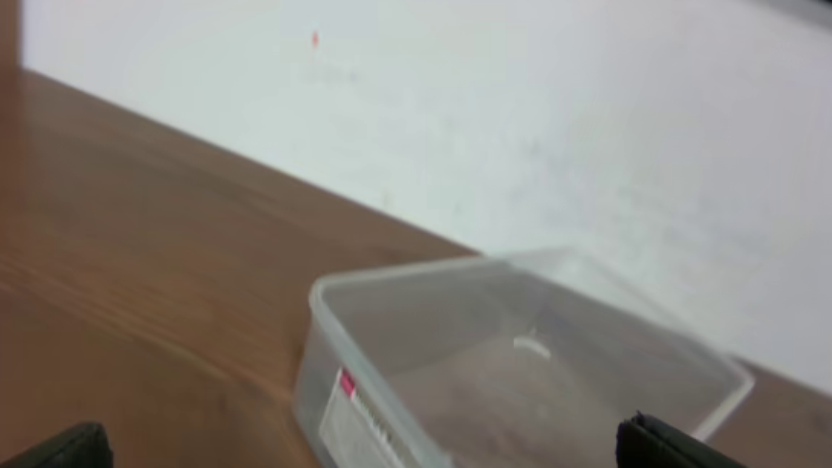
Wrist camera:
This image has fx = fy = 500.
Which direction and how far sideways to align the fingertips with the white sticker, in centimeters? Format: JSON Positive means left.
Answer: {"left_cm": 0.3}
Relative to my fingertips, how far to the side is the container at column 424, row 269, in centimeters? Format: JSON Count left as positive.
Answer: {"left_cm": -2.9}
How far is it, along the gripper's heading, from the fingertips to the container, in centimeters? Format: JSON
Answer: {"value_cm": 23.3}
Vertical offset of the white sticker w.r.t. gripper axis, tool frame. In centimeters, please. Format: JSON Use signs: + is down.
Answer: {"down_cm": 12.1}
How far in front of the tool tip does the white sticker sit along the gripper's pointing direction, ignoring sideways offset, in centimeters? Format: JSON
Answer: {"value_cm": 11.2}
